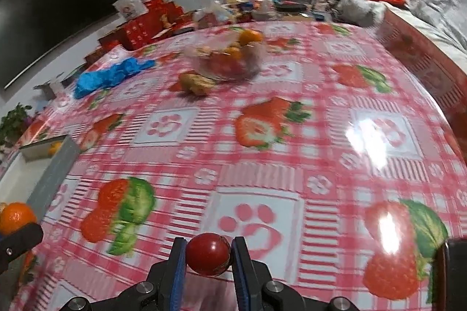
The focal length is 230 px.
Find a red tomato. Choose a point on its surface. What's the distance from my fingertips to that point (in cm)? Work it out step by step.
Where the fingertips would meet: pixel (209, 250), depth: about 12.9 cm
Red tomato: pixel (207, 253), depth: about 10.7 cm
Ahead = object depth - fingertip depth = 10.7 - 12.9 = -2.2 cm
Right of the fingertips: about -0.1 cm
Down from the fingertips: about -0.5 cm
Total distance = sqrt(ahead^2 + right^2 + down^2) = sqrt((-2.2)^2 + (-0.1)^2 + (-0.5)^2) = 2.3 cm
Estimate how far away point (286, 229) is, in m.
0.148
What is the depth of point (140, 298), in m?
0.067
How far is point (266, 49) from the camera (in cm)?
26.6
